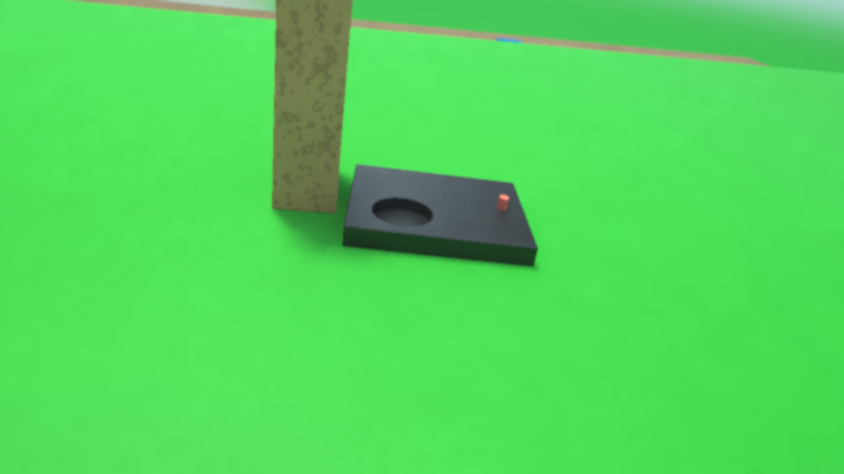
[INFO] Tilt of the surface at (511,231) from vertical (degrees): 90
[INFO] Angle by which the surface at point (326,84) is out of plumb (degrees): 0
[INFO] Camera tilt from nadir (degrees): 61
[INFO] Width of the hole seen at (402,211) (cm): 3.1
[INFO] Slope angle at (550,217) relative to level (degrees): 0
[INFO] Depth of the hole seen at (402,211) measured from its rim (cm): 0.6
